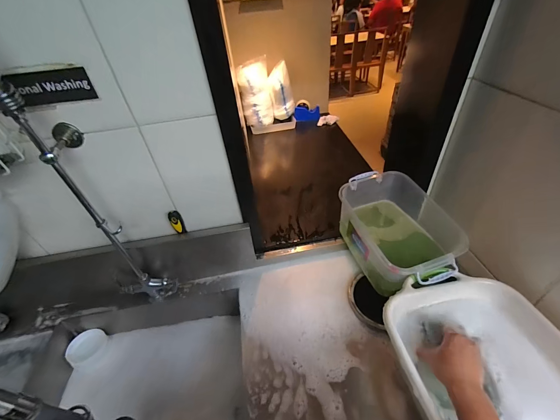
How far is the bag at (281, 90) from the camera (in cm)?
156.2
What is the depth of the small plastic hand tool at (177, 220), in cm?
78.9
